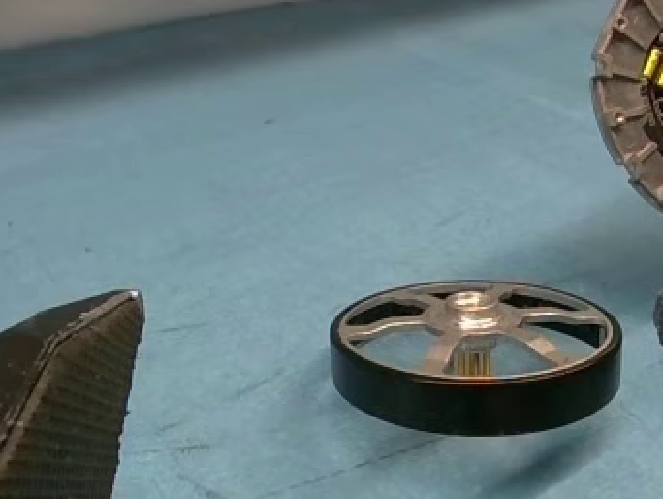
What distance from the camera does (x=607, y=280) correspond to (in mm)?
280

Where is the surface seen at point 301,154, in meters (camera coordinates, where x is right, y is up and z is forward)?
(-0.015, 0.048, 0.386)

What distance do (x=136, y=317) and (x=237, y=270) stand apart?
192mm

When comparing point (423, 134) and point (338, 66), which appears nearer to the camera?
point (423, 134)

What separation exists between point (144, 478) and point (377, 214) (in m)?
0.160

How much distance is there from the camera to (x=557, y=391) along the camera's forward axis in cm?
17.9

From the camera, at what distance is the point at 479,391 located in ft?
0.577

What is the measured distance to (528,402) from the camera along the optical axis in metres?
0.178

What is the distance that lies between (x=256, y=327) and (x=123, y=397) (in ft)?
0.542

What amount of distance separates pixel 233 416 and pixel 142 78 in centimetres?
32.3

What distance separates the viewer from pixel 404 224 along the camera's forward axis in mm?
320

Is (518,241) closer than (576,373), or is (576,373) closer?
(576,373)

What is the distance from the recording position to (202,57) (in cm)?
52.8

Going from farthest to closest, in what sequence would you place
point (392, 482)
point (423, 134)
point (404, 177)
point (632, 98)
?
point (423, 134) > point (404, 177) > point (632, 98) > point (392, 482)

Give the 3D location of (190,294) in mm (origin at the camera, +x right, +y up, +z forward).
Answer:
(-53, -17, 284)

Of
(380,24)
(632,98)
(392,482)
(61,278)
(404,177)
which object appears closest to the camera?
(392,482)

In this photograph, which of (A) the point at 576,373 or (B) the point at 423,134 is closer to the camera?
(A) the point at 576,373

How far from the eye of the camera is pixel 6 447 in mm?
67

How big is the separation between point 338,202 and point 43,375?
0.268 m

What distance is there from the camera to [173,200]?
1.144ft

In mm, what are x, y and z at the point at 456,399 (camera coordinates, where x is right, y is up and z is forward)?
(29, -35, 177)

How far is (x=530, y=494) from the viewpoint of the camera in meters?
0.200
